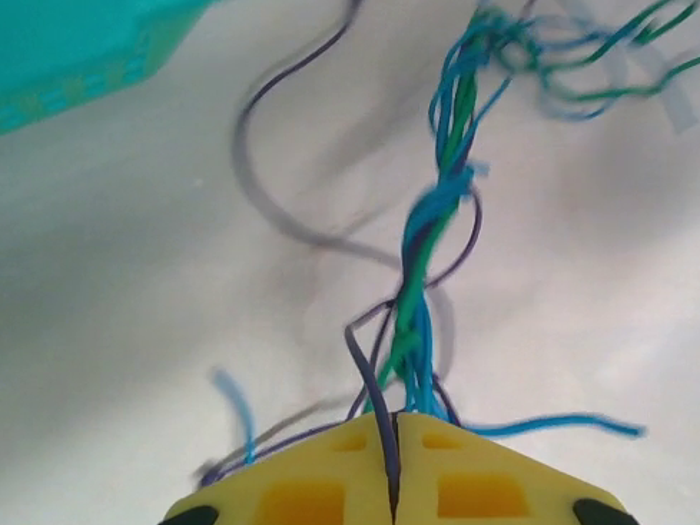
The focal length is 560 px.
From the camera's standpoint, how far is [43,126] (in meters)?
0.165

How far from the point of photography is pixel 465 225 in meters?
0.200

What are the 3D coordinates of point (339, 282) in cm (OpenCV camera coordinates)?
(-0.3, 0.6, 18.4)

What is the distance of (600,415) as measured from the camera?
0.205 meters

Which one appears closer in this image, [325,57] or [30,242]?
[30,242]

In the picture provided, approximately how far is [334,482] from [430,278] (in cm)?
12.5

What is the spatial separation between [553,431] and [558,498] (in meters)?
0.145

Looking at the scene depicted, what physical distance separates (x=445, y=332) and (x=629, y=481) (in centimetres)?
9.1

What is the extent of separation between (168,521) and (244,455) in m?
0.107

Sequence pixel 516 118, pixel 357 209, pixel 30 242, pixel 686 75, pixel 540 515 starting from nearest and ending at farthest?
pixel 540 515, pixel 30 242, pixel 357 209, pixel 516 118, pixel 686 75

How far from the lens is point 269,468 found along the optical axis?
0.247 feet

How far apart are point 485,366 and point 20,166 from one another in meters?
0.157

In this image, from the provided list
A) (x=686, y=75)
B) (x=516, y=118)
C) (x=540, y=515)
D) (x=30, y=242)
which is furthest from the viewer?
(x=686, y=75)

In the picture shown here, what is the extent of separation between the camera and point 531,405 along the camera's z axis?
0.646 feet

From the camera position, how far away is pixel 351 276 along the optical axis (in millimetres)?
185

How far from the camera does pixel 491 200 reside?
0.205m

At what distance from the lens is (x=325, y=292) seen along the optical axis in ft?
0.597

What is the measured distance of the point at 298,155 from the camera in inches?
7.33

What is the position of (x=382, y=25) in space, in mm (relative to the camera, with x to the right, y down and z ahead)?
(12, -88, 203)

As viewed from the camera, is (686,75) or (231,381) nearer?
(231,381)

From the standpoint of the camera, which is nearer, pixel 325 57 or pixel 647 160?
pixel 325 57

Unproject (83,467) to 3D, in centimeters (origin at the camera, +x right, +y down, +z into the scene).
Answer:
(-7.0, 5.4, 15.6)

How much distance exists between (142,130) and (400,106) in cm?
8.7
